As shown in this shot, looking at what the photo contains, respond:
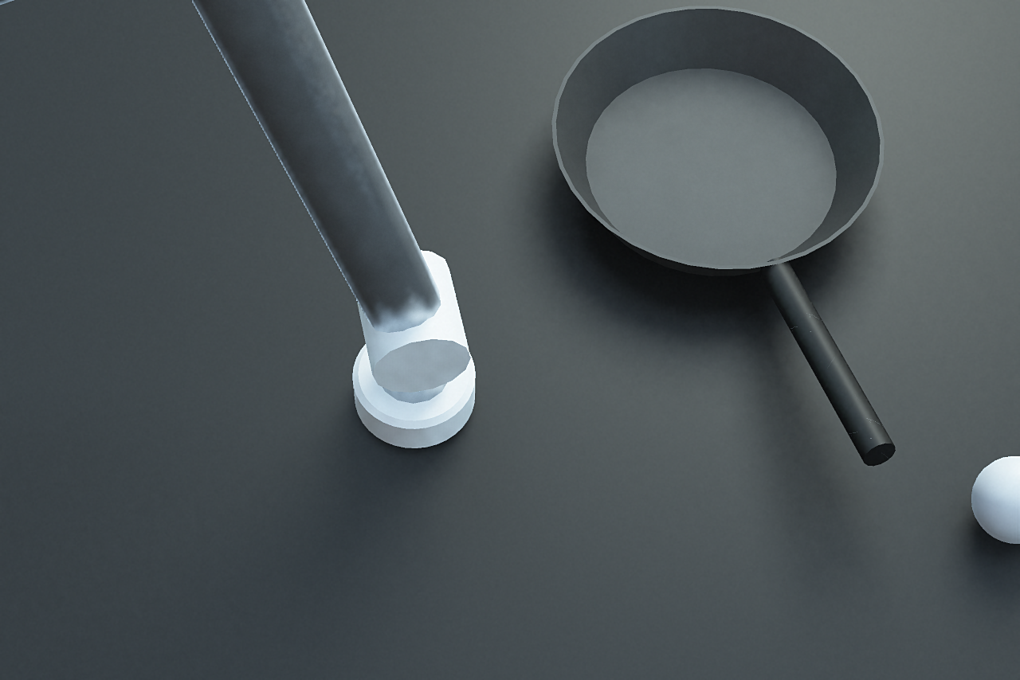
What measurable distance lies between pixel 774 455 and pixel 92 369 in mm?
468

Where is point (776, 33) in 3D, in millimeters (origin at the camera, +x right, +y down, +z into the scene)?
(201, -232, 1328)

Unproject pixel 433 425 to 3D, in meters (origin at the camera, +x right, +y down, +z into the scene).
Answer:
(-0.050, 0.056, 1.153)

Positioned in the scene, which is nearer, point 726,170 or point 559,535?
point 559,535

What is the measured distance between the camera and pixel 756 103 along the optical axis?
133.6cm

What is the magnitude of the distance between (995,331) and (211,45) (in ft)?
2.050

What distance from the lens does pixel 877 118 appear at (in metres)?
1.278

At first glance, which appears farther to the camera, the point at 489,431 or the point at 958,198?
the point at 958,198

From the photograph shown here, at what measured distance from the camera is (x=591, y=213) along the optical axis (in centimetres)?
122.8

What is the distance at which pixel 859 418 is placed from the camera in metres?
1.119

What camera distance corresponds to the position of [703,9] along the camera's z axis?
1330mm

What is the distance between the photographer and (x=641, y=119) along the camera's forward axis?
4.345 feet

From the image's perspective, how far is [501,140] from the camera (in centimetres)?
131.6

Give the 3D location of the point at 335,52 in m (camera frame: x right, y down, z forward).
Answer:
(-0.135, -0.222, 1.357)

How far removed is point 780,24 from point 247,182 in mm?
416

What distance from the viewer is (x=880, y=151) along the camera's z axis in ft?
4.142

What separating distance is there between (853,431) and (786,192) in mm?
241

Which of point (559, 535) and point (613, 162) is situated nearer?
point (559, 535)

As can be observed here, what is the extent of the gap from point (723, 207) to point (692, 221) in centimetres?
2.6

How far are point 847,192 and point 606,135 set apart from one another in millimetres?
183

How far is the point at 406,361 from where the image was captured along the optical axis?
3.573 feet
